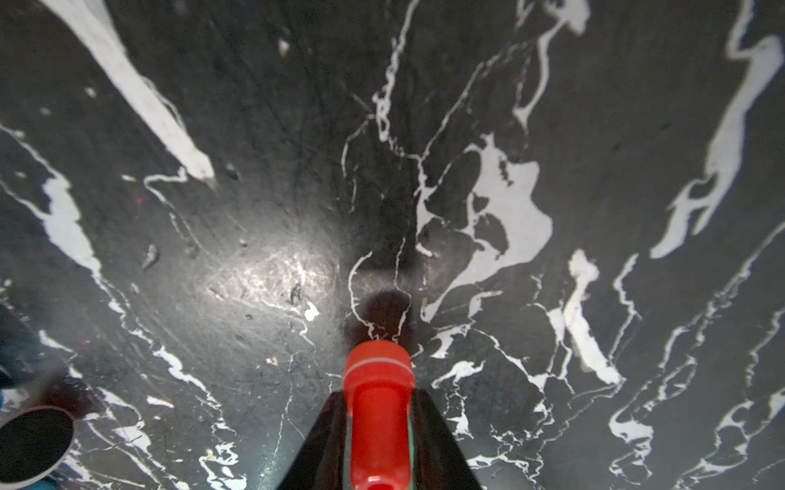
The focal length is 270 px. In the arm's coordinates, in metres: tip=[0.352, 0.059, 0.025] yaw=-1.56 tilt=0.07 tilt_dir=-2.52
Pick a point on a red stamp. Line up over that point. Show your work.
Red stamp: at (378, 369)
Where the gripper would land: (382, 404)
Gap right in the image ≈ -0.001 m
Gap up in the image ≈ 0.014 m
Image right, in the arm's axes = (cos(yaw), sin(yaw)) = (cos(-1.56), sin(-1.56)) = (0.011, -1.000)
Image up, in the arm's axes = (-sin(yaw), cos(yaw)) = (1.000, 0.011)
Move = gap right × image right + gap up × image up = -0.001 × (0.011, -1.000) + 0.014 × (1.000, 0.011) = (0.014, 0.001) m
Goal = tip + move = (0.352, 0.059) + (0.014, 0.001) = (0.366, 0.060) m
Distance to move = √(0.014² + 0.001²) = 0.014 m
Lined up already (within 0.02 m)? 0.014 < 0.02, so yes
